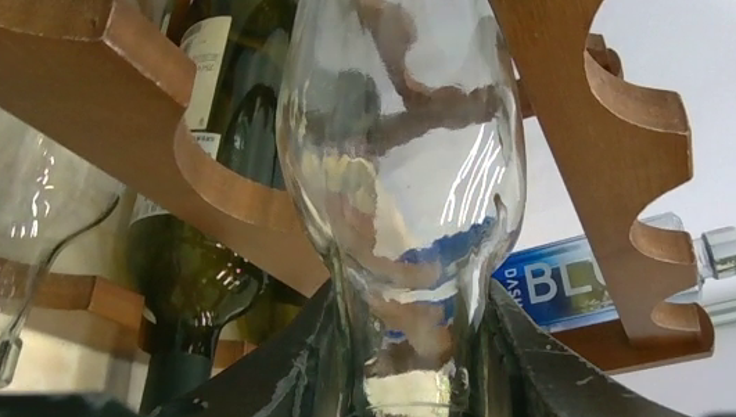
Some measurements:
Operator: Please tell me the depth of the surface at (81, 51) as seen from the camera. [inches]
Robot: Roughly 5.1 in
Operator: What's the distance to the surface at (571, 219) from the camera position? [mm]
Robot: Roughly 716 mm
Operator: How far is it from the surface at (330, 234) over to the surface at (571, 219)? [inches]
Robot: Roughly 25.7 in
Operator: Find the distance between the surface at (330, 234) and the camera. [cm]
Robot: Roughly 11.6 cm
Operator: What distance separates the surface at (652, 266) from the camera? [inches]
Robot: Roughly 9.1 in
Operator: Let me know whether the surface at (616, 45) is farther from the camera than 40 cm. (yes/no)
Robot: Yes
